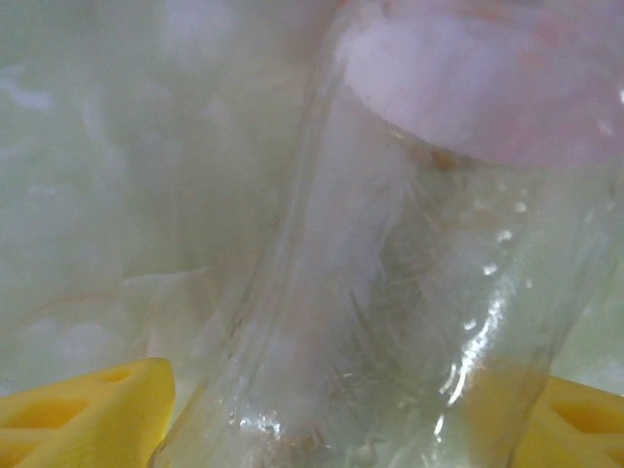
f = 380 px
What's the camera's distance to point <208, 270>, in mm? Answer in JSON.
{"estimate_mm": 103}

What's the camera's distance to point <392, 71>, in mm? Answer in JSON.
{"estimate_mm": 104}

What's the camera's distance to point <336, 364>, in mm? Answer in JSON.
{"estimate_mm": 100}

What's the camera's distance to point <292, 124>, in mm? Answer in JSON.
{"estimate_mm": 103}

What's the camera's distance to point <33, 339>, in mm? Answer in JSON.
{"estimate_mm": 102}

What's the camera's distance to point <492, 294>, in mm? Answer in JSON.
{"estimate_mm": 101}

